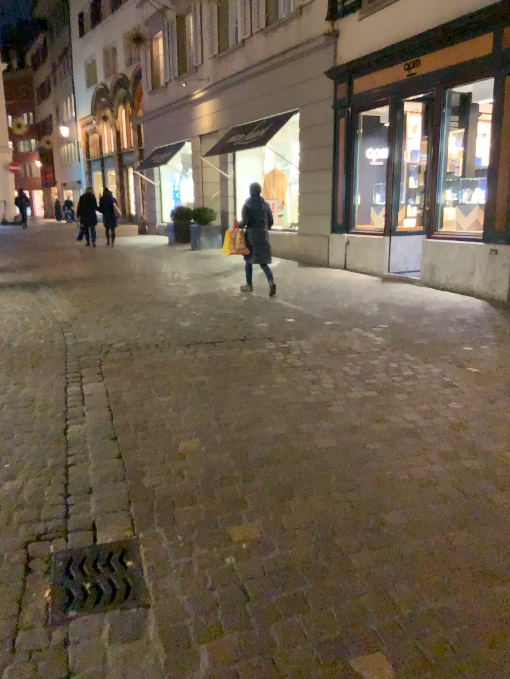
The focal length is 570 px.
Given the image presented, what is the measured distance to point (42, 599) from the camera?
1.91 metres

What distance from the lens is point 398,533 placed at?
2.22 metres

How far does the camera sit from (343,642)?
168 cm

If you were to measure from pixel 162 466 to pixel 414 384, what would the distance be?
1962mm

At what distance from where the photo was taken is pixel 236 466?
278 centimetres

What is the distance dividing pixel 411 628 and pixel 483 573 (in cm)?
43

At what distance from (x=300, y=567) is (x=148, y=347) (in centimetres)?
307

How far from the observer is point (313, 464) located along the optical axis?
2.80m

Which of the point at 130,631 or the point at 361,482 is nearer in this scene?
the point at 130,631

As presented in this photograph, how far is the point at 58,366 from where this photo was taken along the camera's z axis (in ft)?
14.4

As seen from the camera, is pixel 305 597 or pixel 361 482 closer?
pixel 305 597

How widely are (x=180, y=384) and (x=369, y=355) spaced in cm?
158

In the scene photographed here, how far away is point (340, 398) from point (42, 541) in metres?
2.05

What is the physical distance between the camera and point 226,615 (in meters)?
1.81

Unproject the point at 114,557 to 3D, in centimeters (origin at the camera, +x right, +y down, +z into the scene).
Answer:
(-53, 86, 217)

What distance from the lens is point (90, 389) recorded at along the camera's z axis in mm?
3852

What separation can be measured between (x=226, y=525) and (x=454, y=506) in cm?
98

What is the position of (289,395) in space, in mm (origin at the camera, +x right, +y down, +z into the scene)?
(233, 415, 3717)

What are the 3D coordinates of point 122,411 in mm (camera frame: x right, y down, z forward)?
(-807, 486, 3477)

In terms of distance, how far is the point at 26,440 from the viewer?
3098mm
